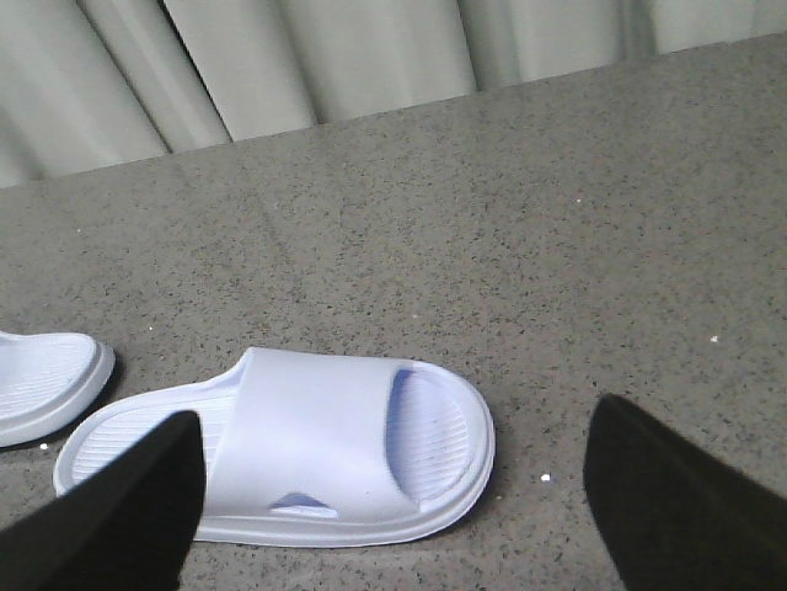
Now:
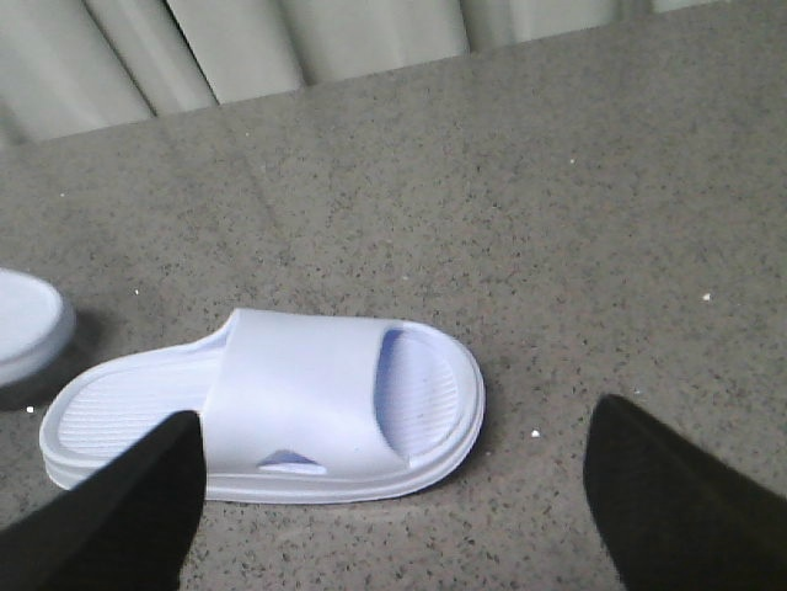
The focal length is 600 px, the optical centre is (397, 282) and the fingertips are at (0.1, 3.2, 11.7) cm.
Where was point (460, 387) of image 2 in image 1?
[470, 429]
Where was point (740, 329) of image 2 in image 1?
[749, 372]
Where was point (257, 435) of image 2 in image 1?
[269, 476]
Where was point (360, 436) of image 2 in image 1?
[371, 479]
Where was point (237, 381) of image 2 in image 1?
[251, 421]
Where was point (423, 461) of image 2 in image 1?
[434, 505]
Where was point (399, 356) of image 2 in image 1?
[409, 397]
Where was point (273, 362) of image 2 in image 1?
[285, 402]
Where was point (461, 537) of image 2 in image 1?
[472, 584]
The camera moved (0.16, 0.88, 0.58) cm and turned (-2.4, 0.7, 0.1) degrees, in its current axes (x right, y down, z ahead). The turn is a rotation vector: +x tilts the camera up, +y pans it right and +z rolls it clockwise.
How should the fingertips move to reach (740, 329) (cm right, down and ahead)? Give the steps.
In image 1: (749, 372)
Lens distortion: small
With the camera's turn undone = (749, 372) rotated by (2.4, -0.7, -0.1) degrees = (738, 345)
Parallax in y = 345 - 329 = 16 px
Pixels from centre = 345 - 282 = 63 px
Depth = (focal length * move down - pixels from centre * move ahead) / parallax = (600 * 0.88 - 63 * 0.58) / 16 = (528 - 36.54) / 16 = 491.46 / 16 = 30.7 cm
Right of the camera ~ 17.3 cm
Down from the camera ~ 2.4 cm
From the fingertips = (right, down, depth) - fingertips = (17.3, 2.4, 30.7) - (0.1, 3.2, 11.7) = (17.2, -0.8, 19.0) cm
Between the fingers? no
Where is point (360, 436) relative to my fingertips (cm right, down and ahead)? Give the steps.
In image 1: (371, 479)
Lens distortion: small
With the camera's turn undone = (371, 479) rotated by (2.4, -0.7, -0.1) degrees = (364, 452)
Parallax in y = 452 - 436 = 16 px
Pixels from centre = 452 - 282 = 170 px
Depth = (focal length * move down - pixels from centre * move ahead) / parallax = (600 * 0.88 - 170 * 0.58) / 16 = (528 - 98.6) / 16 = 429.4 / 16 = 26.8 cm
Right of the camera = (x - centre x) * depth / focal length = (360 - 397) * 26.8 / 600 = -1.7 cm
Down from the camera = (y - centre y) * depth / focal length = (436 - 282) * 26.8 / 600 = 6.9 cm
From the fingertips = (right, down, depth) - fingertips = (-1.7, 6.9, 26.8) - (0.1, 3.2, 11.7) = (-1.8, 3.7, 15.1) cm
Between the fingers? no
